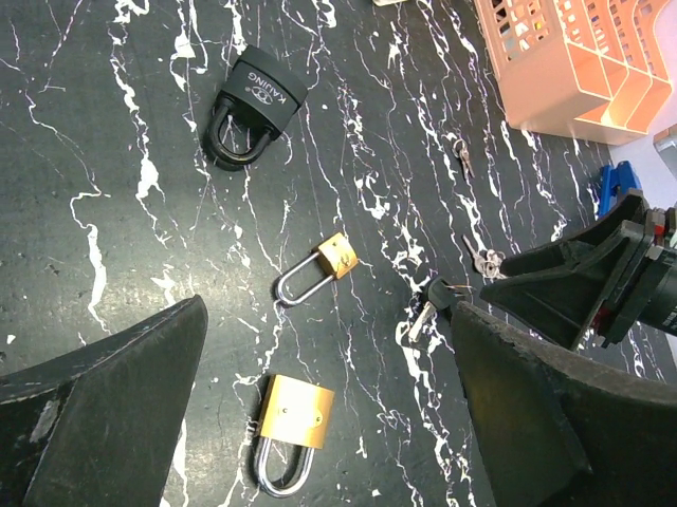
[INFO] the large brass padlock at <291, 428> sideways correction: Left 1 inch.
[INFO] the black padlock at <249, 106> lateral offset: Left 2 inches.
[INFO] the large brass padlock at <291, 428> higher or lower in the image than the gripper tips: Lower.
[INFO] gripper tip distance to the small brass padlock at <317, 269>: 7 inches.
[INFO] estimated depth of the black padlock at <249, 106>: 12 inches.
